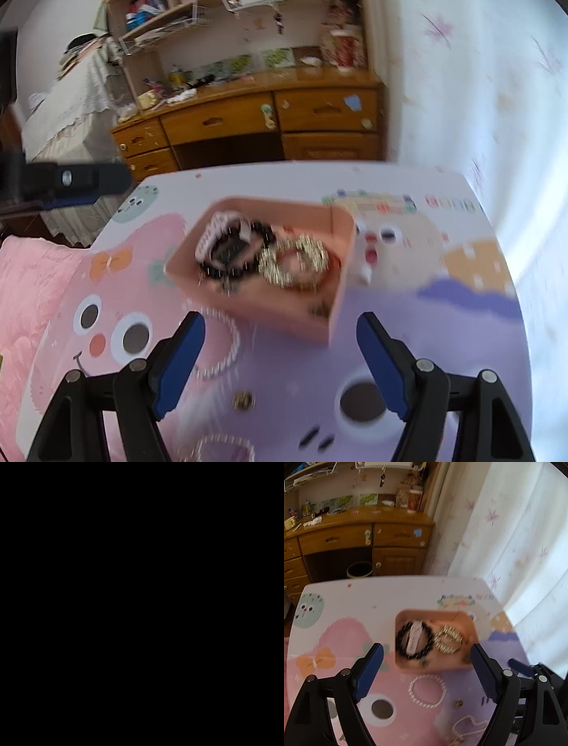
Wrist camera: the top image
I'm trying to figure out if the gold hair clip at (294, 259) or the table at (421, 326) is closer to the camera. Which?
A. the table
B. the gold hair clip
A
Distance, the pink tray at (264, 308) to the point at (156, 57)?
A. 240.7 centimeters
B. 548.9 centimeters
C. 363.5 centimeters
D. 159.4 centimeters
D
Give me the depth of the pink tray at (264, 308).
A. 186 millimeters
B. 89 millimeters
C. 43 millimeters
A
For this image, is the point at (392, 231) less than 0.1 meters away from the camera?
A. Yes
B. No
B
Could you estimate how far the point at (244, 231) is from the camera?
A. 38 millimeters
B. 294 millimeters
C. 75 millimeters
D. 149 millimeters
B
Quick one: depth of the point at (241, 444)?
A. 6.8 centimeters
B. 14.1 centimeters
B
